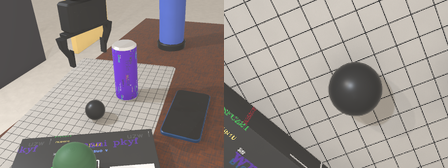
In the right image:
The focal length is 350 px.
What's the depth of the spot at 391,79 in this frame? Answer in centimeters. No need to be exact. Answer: It's 30 cm away.
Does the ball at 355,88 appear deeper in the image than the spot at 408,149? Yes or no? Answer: no
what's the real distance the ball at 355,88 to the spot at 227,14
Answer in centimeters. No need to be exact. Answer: That's roughly 12 cm.
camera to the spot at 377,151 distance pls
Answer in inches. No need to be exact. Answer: Approximately 13 in.
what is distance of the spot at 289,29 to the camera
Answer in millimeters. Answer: Depth: 288 mm.
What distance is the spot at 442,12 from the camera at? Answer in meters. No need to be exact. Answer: 0.27 m.
